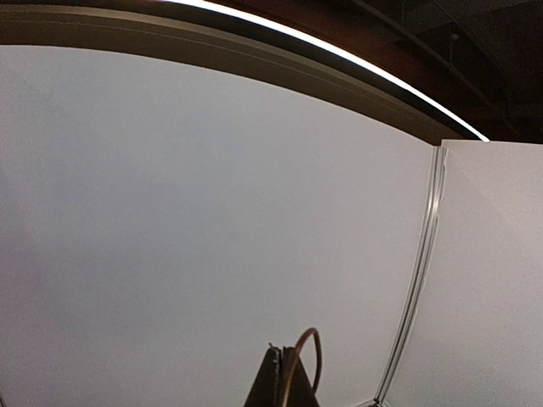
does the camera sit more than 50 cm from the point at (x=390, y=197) yes
